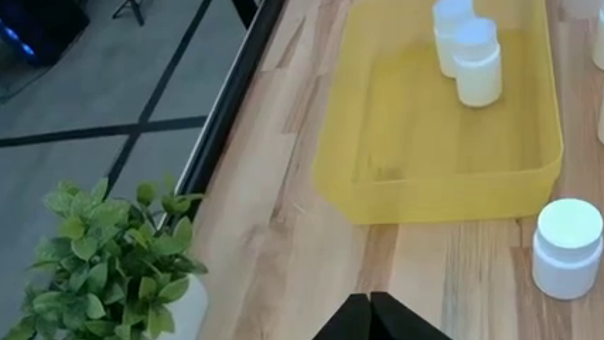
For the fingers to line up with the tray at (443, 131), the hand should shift 9.5 cm right.
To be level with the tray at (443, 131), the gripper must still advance 34.6 cm.
